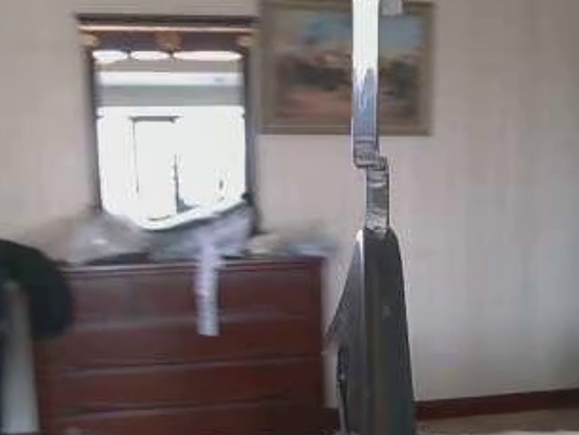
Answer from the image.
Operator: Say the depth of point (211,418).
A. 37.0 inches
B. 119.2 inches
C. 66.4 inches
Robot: B. 119.2 inches
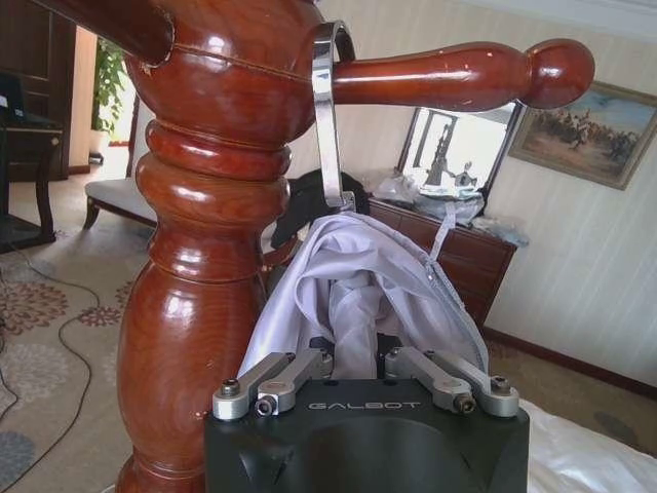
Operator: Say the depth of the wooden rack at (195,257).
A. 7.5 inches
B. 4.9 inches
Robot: A. 7.5 inches
